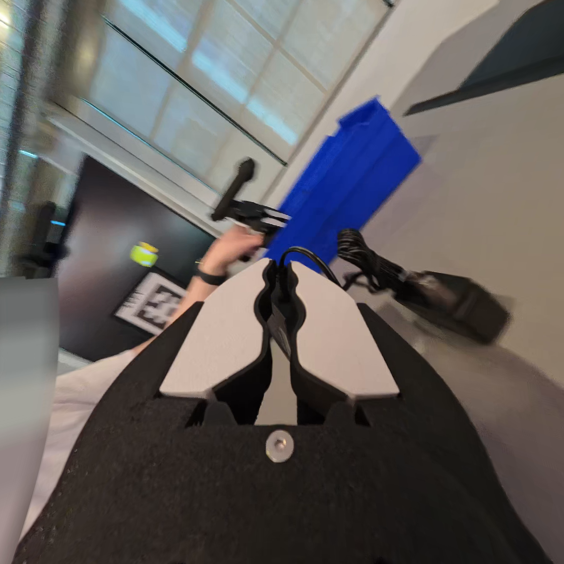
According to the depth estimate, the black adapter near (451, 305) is 137 millimeters from the camera.
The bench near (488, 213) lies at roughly 191 millimeters from the camera.
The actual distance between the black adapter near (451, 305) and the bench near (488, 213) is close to 111 millimeters.
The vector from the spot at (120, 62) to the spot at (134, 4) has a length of 460 millimeters.
